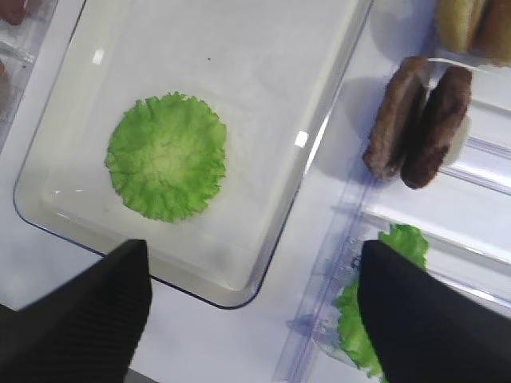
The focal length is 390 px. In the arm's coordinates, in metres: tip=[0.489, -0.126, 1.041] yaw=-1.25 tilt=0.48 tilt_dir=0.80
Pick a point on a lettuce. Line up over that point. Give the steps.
Lettuce: pixel (165, 155)
Going straight down, the gripper lands at: (314, 219)
Error right in the picture ≈ -0.131 m
Error up in the picture ≈ 0.057 m
Picture right, in the arm's axes = (cos(yaw), sin(yaw)) = (cos(-1.25), sin(-1.25)) = (0.315, -0.949)
Picture up, in the arm's axes = (-sin(yaw), cos(yaw)) = (0.949, 0.315)
Move = error right × picture right + error up × picture up = -0.131 × (0.315, -0.949) + 0.057 × (0.949, 0.315) = (0.013, 0.142) m
Target = tip + move = (0.489, -0.126) + (0.013, 0.142) = (0.502, 0.016) m
Length of the move = √(0.013² + 0.142²) = 0.143 m
Lined up to begin with (within 0.02 m)? 0.143 ≥ 0.02, so no
